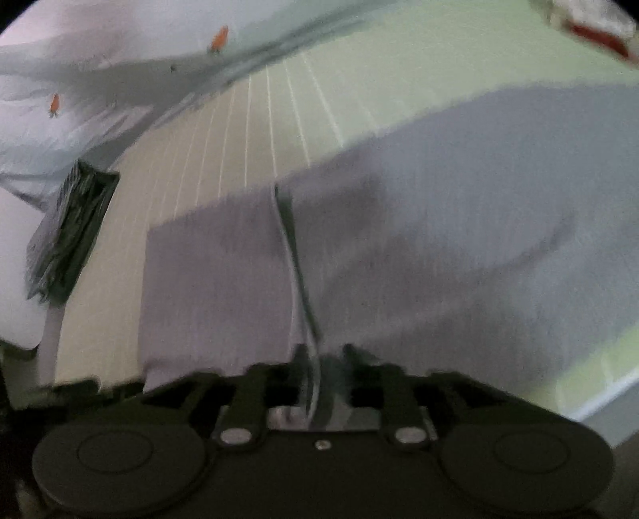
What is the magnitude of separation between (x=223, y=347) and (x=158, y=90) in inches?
25.00

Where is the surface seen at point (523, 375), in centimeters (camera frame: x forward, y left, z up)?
(13.6, -11.3, -5.6)

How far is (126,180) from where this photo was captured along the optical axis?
538 mm

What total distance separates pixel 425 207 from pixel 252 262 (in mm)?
142

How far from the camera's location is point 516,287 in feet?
0.513

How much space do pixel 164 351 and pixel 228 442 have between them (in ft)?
0.682

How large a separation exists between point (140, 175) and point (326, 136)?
0.439m

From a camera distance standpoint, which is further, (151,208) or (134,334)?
(151,208)

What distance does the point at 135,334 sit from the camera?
29.4 centimetres

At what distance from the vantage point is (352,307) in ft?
0.642

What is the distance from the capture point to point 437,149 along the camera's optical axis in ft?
0.720

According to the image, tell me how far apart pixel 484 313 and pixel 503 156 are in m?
0.130

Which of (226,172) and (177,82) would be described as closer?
(226,172)

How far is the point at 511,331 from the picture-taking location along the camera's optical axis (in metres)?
0.149

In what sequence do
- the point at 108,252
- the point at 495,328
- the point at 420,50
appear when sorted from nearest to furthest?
the point at 495,328 < the point at 420,50 < the point at 108,252

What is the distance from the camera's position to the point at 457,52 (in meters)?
0.282

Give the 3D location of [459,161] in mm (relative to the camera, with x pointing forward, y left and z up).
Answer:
(206, -106, 92)

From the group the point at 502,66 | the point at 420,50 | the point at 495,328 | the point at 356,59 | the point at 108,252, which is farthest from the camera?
the point at 108,252

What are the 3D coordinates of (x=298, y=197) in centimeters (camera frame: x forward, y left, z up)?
(25.2, 2.4, 7.0)

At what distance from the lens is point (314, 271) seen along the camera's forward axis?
21.6 centimetres

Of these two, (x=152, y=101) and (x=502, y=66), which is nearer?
(x=502, y=66)

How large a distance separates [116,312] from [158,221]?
5.62 inches

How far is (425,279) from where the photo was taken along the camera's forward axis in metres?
0.183
